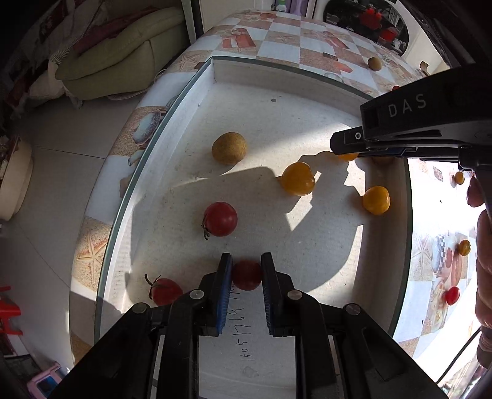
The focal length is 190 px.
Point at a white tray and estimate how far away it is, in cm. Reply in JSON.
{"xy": [276, 102], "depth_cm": 17.2}
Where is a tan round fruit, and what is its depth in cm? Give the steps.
Location: (229, 148)
Edge pixels: (216, 161), (243, 136)
Span in the image = √((243 - 216)² + (161 - 136)²) = 37 px
Physical span ≈ 2.7 cm
Depth = focal length · physical span / span in the image = 190 · 2.7 / 37 = 13.9 cm
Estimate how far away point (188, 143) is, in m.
0.157
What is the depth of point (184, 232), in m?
0.135
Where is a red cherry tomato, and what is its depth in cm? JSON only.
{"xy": [246, 274], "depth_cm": 11.0}
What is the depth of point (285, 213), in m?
0.140
